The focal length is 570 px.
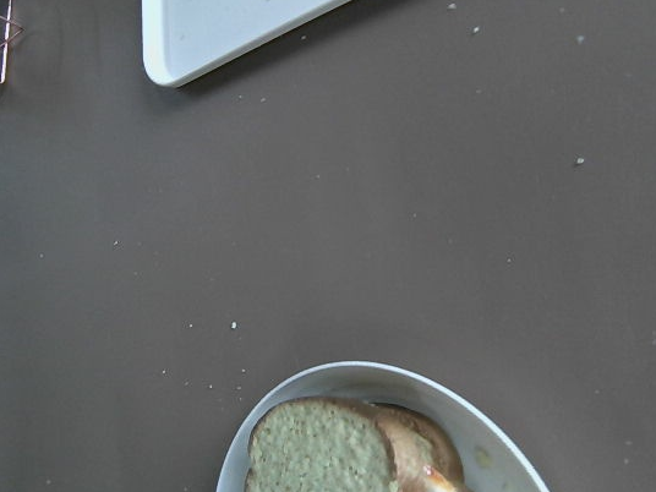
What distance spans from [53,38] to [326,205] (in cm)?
37.0

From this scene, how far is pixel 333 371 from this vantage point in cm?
27.8

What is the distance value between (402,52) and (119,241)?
26.1 cm

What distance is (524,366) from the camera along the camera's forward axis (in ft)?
0.830

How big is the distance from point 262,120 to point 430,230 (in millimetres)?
141

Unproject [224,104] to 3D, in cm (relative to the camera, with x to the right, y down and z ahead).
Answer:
(-7.0, -9.6, 38.6)

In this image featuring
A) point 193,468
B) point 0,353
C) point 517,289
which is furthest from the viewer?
point 0,353

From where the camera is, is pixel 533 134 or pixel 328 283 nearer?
pixel 533 134

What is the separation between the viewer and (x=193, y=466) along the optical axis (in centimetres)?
36.6

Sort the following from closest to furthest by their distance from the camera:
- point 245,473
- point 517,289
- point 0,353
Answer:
point 517,289 < point 245,473 < point 0,353

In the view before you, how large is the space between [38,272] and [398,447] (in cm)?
40.5

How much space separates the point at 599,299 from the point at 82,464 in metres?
0.394

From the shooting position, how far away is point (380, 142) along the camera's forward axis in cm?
31.0

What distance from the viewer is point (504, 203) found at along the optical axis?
26.6 centimetres

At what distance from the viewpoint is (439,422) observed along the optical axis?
26.2 cm

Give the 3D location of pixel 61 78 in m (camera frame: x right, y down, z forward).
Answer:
(-0.241, -0.151, 0.516)

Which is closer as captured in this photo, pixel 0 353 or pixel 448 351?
pixel 448 351

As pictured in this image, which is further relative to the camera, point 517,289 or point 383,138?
point 383,138

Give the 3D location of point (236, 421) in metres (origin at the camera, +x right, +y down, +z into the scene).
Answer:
(-0.056, 0.109, 0.348)

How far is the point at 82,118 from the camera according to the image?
0.488m

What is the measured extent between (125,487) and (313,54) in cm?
32.7

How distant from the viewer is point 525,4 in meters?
0.271

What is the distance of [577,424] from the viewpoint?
9.36 inches
